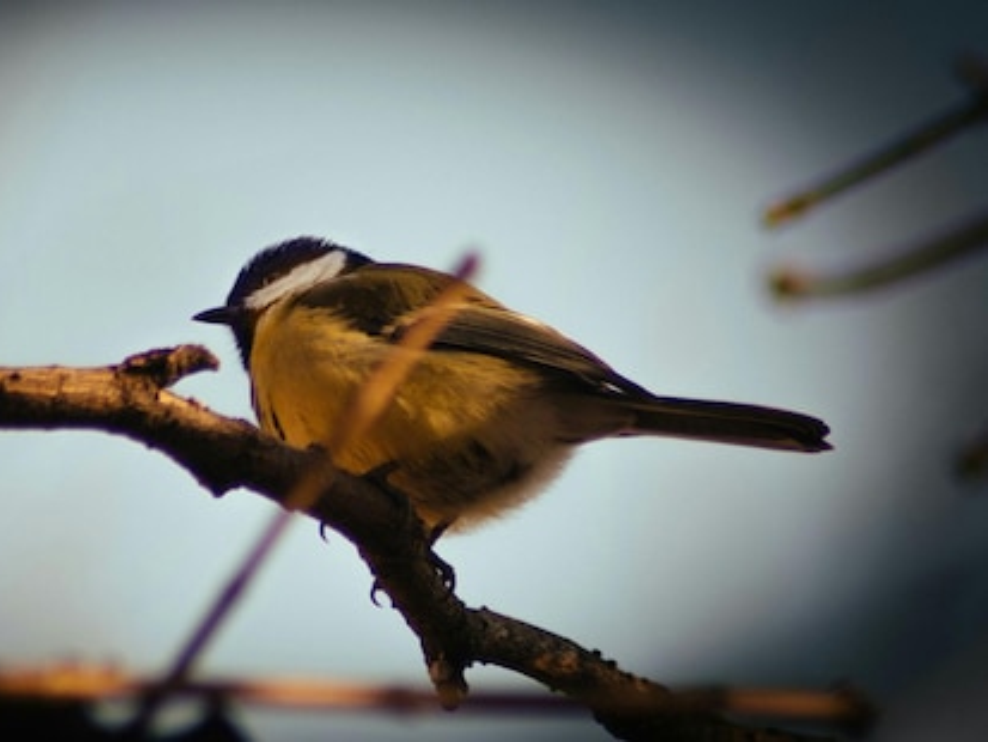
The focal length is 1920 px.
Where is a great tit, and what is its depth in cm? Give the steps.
Pixel: (453, 391)
Endpoints: (194, 319), (826, 448)
Apparent size = sqrt((826 - 194)^2 + (448 - 319)^2) = 645 px
Real size: about 13.0 cm
Distance from the camera = focal length * real size / apparent size = 1920 * 13.0 / 645 = 38.7 cm
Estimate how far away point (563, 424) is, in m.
0.393
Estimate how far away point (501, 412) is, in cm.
38.3
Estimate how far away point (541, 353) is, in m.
0.393
